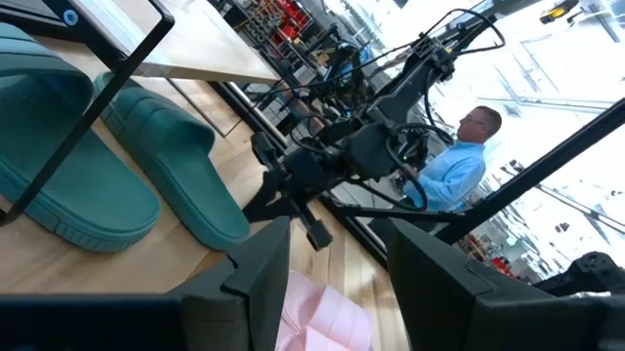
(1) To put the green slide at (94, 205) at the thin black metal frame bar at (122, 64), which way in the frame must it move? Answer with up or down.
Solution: up
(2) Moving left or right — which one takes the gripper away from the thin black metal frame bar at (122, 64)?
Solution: right
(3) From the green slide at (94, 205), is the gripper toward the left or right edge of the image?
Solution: right
